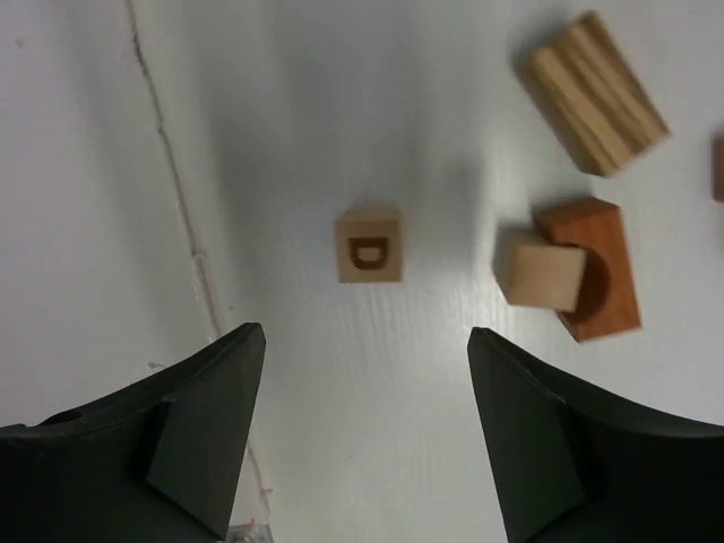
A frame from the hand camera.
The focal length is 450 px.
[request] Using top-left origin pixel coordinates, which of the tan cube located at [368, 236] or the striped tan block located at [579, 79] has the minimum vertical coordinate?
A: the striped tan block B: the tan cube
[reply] A
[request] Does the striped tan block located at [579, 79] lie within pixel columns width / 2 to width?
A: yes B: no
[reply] A
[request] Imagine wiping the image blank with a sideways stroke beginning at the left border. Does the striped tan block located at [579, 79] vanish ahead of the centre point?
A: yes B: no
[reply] B
